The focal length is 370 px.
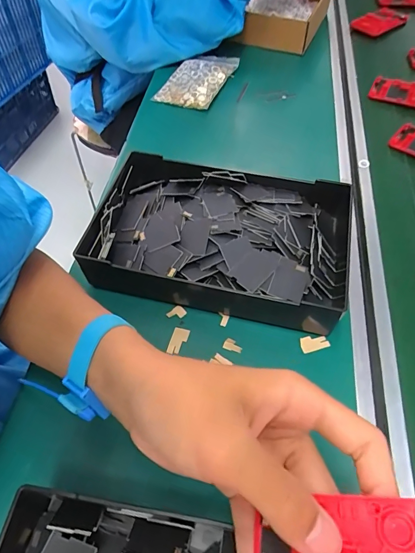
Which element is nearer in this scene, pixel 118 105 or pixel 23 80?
pixel 118 105

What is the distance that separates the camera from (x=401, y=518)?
0.16 metres

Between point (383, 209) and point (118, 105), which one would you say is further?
point (118, 105)

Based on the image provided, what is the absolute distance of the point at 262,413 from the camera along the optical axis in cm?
18.5

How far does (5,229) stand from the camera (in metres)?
0.26

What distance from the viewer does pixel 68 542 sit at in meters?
0.23

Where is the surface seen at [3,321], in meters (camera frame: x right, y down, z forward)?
(-0.169, 0.038, 0.304)

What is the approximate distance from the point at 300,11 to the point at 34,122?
132.4 centimetres

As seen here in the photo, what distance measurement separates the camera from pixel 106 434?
318 millimetres

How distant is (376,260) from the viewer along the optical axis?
427 millimetres

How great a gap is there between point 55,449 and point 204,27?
2.094 feet

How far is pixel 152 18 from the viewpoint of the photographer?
0.60m

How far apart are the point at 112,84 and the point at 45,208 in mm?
583

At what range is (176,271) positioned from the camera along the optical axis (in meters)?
0.34

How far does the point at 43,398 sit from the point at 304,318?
10.01 inches

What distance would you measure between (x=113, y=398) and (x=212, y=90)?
0.51 m

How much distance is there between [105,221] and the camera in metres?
0.38

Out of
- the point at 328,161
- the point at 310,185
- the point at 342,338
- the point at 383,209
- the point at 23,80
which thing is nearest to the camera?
the point at 342,338

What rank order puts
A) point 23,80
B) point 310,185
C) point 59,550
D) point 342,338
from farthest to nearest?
point 23,80 → point 310,185 → point 342,338 → point 59,550

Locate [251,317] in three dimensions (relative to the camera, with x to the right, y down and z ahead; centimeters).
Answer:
(4.5, 4.1, 36.9)

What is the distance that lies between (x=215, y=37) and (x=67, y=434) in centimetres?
61.0

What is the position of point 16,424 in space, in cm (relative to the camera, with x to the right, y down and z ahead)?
(-16.6, 12.9, 31.8)

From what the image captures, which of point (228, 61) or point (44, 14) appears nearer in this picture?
point (228, 61)
